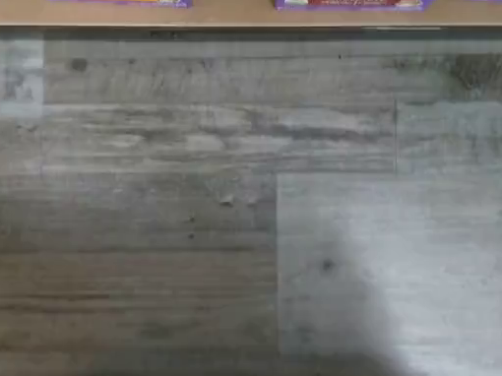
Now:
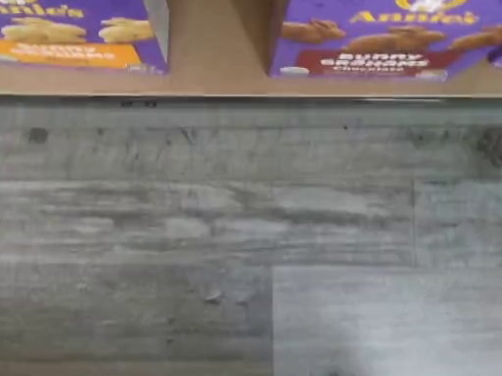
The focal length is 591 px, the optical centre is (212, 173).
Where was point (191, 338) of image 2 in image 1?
[209, 233]
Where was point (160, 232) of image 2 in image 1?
[182, 147]
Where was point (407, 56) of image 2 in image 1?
out of view
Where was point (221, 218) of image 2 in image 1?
[234, 134]
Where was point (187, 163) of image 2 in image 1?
[205, 89]
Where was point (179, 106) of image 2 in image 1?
[198, 40]
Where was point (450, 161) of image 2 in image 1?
[427, 85]
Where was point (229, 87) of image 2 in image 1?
[242, 18]
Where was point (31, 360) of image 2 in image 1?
[77, 251]
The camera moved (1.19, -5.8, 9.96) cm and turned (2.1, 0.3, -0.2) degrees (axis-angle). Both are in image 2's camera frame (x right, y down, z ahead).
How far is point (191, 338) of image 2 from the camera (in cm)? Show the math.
Same point in image 1: (209, 233)
Lens distortion: small
With the camera's turn undone = (209, 233) rotated by (-2.1, -0.3, 0.2) degrees = (206, 255)
Shift in y = 255 - 338 = -83 px
Pixels from centre = 255 - 173 = 82 px
Depth = (focal length * move down - pixels from centre * move ahead) / shift = (591 * (-5.8) - 82 * 9.96) / (-83) = (-3427.8 - 816.72) / (-83) = -4244.52 / (-83) = 51.1 cm
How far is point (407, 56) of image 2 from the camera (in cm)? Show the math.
Same point in image 1: out of view, so can't triangulate
Depth by eye ~ 39.2 cm
